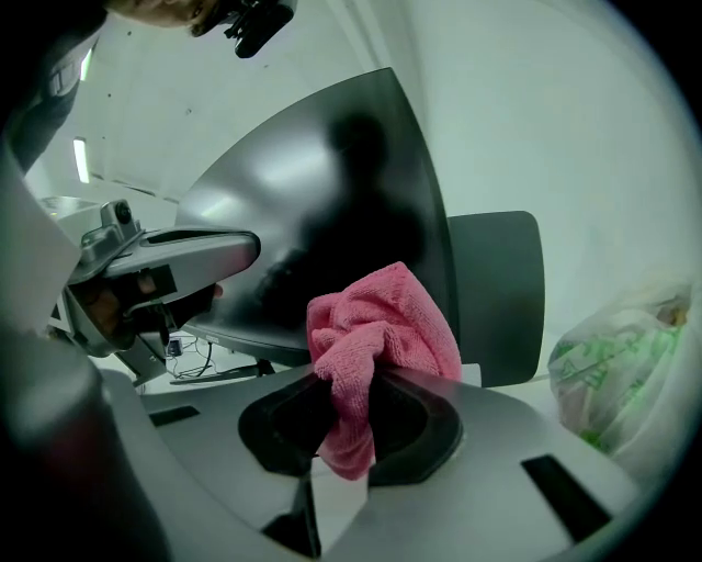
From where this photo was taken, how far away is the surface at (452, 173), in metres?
Approximately 1.135 m.

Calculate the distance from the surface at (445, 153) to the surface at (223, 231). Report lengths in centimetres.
176.3 cm or so.

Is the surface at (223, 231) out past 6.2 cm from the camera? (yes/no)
yes

